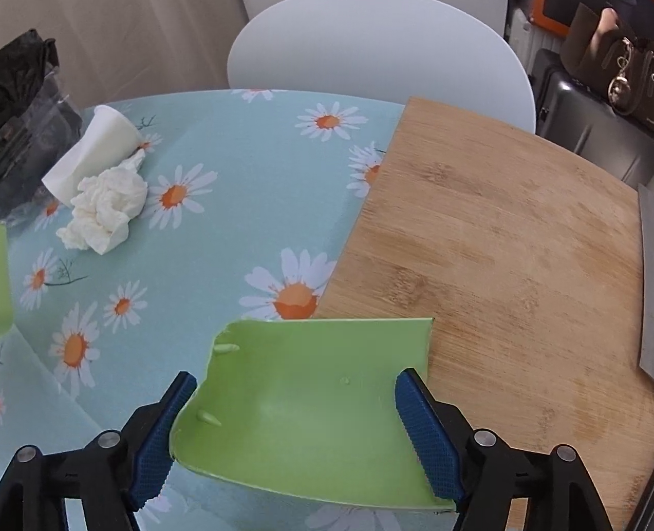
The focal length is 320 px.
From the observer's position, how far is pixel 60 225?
226 millimetres

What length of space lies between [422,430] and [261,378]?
0.221ft

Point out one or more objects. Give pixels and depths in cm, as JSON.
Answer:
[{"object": "curved green plastic shard", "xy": [314, 415], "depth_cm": 11.5}]

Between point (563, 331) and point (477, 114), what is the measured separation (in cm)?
16.7

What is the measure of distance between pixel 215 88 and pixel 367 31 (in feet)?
3.053

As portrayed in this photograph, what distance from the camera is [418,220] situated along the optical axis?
161 millimetres

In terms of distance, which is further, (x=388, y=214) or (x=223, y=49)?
(x=223, y=49)

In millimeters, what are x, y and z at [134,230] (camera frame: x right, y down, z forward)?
(-141, -29, 204)

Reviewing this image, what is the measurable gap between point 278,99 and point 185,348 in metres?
0.229

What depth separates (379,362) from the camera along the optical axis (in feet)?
0.396

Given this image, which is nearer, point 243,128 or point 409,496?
point 409,496

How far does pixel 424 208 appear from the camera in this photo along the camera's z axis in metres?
0.164

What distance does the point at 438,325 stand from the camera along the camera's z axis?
0.133m

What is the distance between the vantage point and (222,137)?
0.796 ft

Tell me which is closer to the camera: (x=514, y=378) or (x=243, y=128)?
(x=514, y=378)

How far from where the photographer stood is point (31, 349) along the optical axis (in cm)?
16.3

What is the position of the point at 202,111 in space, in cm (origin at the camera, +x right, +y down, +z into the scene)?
(-12.0, -15.8, 27.3)

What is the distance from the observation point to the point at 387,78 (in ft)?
1.003
